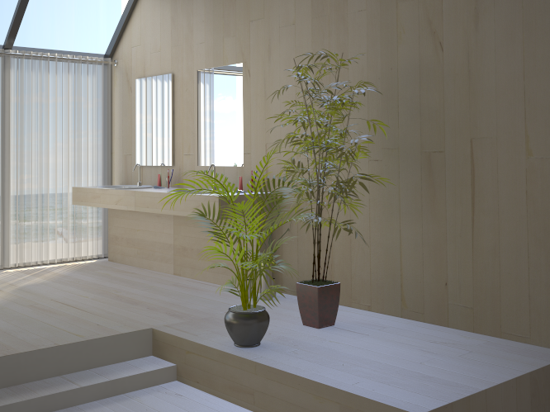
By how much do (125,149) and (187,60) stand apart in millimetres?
1384

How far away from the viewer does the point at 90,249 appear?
7.54m

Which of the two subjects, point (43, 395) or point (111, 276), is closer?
point (43, 395)

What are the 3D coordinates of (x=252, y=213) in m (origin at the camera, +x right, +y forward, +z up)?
(-0.13, 4.06, -0.04)

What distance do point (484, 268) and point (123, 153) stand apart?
4300mm

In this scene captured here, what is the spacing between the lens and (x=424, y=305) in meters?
4.77

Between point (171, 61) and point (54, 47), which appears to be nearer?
point (171, 61)

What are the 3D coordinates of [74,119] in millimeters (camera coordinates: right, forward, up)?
(-2027, 7335, 876)

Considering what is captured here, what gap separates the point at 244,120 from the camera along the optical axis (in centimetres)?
603

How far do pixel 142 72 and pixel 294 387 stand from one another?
4.37m

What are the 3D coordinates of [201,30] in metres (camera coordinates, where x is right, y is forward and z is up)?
(-0.66, 6.42, 1.56)

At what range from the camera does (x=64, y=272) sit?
272 inches

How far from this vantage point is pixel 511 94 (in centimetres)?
419

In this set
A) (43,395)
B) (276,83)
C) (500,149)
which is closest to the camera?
(43,395)

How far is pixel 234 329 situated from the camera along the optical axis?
4.14m

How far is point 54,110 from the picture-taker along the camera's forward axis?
7172 mm

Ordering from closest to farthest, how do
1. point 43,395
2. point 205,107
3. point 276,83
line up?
1. point 43,395
2. point 276,83
3. point 205,107

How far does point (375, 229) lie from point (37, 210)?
364 cm

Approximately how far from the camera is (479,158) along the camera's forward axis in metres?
4.38

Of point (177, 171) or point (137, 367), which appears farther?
point (177, 171)

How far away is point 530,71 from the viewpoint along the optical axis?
13.4ft

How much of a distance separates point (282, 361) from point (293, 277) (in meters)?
1.78

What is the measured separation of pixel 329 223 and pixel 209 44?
245cm
